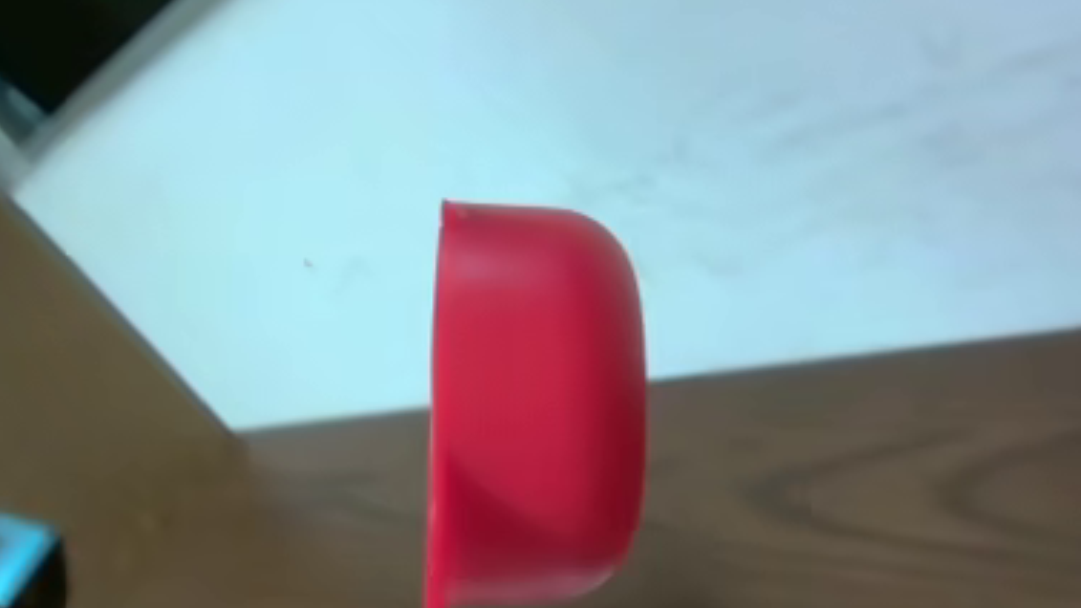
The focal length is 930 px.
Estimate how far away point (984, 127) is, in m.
0.407
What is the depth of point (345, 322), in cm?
78.1
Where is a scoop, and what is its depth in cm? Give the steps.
Location: (537, 316)
Edges: (531, 601), (545, 211)
Size in the image = √((545 - 531)² + (601 - 211)²) = 390 px
Real size ≈ 4.1 cm
Depth = focal length · real size / size in the image = 930 · 4.1 / 390 = 9.8 cm
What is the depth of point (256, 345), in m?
0.892
